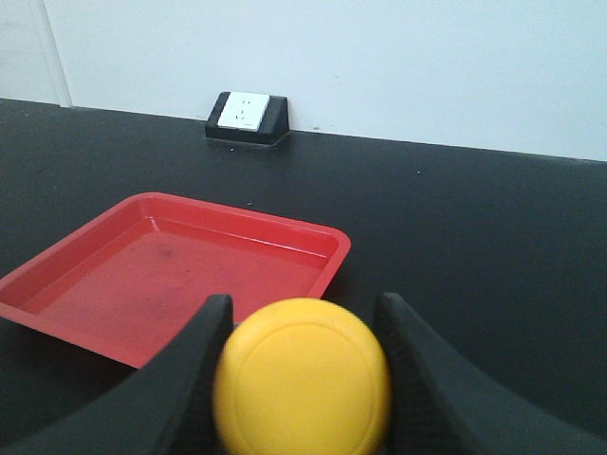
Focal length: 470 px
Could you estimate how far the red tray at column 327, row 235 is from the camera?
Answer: In camera coordinates, the red tray at column 327, row 235 has a depth of 0.569 m.
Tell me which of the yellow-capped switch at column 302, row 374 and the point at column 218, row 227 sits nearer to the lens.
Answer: Comparing the yellow-capped switch at column 302, row 374 and the point at column 218, row 227, the smaller distance from the camera belongs to the yellow-capped switch at column 302, row 374.
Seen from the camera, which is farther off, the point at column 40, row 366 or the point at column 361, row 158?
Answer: Comparing the point at column 361, row 158 and the point at column 40, row 366, the more distant object is the point at column 361, row 158.
